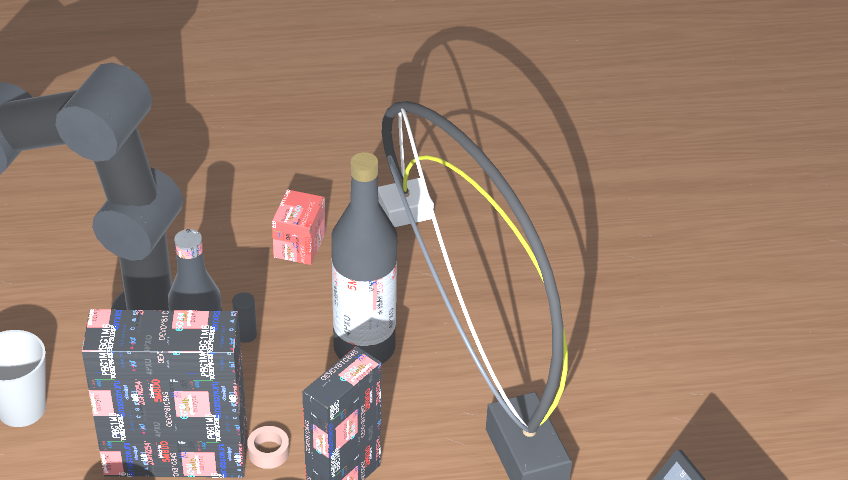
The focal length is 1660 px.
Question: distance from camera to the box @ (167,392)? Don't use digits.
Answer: one hundred seventy-eight centimetres

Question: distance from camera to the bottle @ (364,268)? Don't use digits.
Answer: one hundred eighty-nine centimetres

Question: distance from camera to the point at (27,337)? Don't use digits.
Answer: one hundred ninety-one centimetres

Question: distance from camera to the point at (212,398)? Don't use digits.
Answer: one hundred seventy-nine centimetres

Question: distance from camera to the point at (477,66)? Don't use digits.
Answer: two hundred forty-three centimetres

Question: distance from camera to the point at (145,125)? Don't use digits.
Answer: two hundred thirty-two centimetres

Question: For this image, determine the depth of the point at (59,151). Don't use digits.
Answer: two hundred twenty-eight centimetres

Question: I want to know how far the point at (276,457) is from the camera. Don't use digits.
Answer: one hundred eighty-nine centimetres

